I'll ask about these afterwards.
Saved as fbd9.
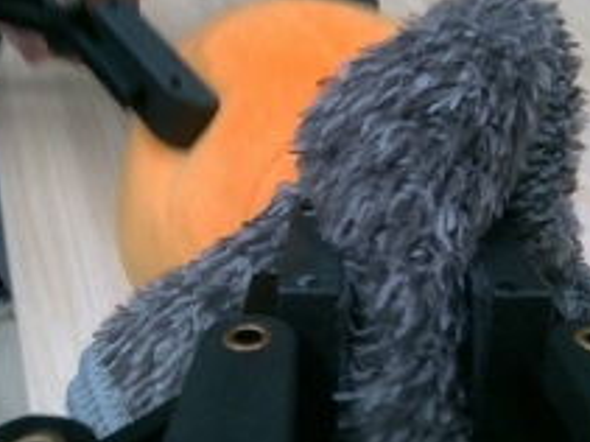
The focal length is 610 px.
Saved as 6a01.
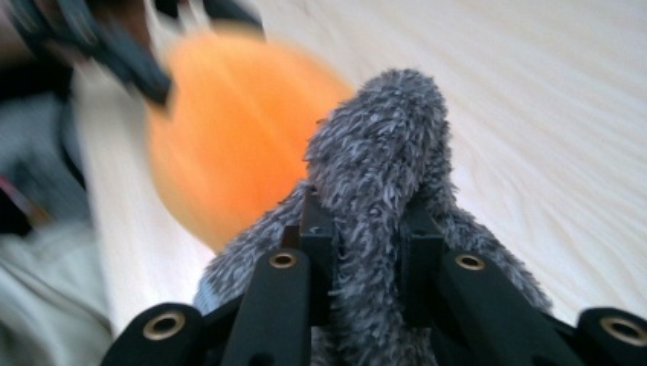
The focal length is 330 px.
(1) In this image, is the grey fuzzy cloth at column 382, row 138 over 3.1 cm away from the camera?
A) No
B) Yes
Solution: B
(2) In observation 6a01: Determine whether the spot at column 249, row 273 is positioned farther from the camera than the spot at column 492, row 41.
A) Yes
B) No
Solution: B
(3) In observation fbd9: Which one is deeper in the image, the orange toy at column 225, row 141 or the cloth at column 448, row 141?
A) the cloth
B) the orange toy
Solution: B
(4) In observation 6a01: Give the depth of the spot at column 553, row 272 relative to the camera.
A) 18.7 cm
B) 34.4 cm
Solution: A
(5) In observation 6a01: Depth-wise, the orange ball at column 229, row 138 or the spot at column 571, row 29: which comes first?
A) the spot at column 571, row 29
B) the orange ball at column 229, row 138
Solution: B
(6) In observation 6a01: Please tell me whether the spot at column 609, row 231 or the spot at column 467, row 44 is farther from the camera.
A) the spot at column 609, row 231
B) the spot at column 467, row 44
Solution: B
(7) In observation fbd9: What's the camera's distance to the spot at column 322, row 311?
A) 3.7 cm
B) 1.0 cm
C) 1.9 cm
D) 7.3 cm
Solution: D
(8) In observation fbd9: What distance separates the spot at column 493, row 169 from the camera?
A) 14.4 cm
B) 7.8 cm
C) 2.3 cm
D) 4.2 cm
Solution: B
